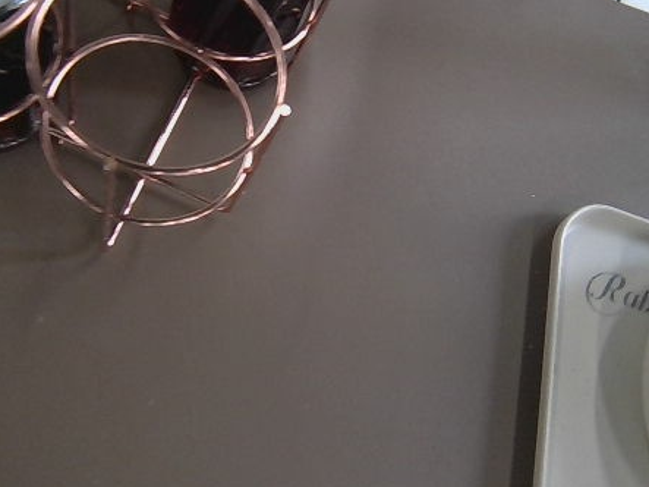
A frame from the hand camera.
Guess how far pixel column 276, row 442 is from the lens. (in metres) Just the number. 0.325
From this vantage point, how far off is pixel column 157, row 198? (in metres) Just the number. 0.335
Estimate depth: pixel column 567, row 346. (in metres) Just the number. 0.390
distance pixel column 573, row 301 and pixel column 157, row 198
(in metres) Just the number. 0.241
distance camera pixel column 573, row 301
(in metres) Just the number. 0.399
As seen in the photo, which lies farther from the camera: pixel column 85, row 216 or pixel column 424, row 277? pixel column 424, row 277
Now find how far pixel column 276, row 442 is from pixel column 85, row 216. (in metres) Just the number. 0.140
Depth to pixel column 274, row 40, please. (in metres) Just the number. 0.289
